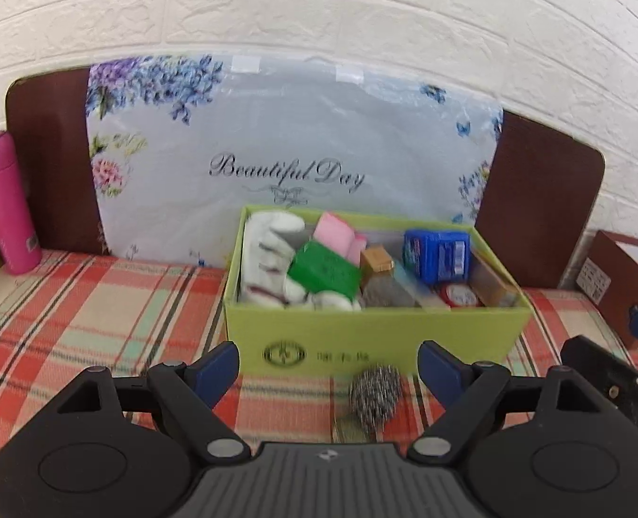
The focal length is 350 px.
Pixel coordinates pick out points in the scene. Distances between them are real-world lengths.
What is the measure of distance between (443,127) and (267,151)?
0.196m

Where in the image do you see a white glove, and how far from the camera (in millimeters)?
(269, 262), 318 millimeters

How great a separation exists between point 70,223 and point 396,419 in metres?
0.468

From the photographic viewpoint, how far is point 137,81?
307 mm

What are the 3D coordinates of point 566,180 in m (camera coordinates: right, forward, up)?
(0.340, 0.387, 0.109)

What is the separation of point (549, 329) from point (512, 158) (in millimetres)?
230

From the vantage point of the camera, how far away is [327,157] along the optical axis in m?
0.367

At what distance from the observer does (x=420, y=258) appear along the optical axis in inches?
13.66

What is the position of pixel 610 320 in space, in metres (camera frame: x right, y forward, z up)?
(0.454, 0.400, -0.096)

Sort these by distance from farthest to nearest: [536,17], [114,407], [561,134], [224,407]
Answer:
1. [561,134]
2. [536,17]
3. [224,407]
4. [114,407]

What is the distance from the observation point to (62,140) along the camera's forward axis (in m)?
0.332

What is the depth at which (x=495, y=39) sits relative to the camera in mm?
313

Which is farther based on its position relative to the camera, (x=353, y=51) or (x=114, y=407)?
(x=353, y=51)

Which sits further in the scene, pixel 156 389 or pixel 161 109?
pixel 161 109

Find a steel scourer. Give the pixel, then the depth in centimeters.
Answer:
[376,393], 24.6 centimeters

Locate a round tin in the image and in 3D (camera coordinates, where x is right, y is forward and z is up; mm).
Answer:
(462, 295), at (147, 337, -38)

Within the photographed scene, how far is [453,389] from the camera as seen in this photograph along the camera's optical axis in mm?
105

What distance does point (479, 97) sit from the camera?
0.348 meters

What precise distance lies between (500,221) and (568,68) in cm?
24.1

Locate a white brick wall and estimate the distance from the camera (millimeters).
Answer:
[333, 3], 297 millimeters

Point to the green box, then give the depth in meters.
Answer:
(375, 338), 0.278 meters

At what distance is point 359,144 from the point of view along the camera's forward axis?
36.1 centimetres
